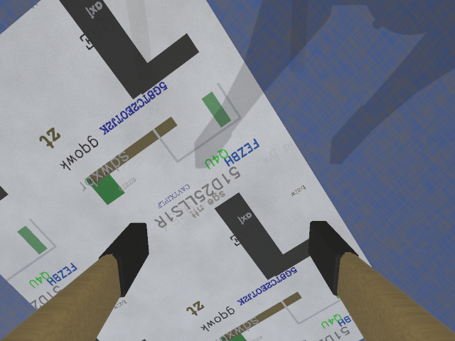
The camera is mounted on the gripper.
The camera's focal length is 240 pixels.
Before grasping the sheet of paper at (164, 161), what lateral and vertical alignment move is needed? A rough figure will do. left by 4 centimetres / up by 3 centimetres
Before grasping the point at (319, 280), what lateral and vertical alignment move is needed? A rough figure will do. right by 6 centimetres / down by 6 centimetres
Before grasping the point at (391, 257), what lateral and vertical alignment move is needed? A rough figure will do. right by 11 centimetres / down by 4 centimetres
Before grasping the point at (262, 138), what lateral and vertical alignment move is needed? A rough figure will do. right by 2 centimetres / up by 4 centimetres
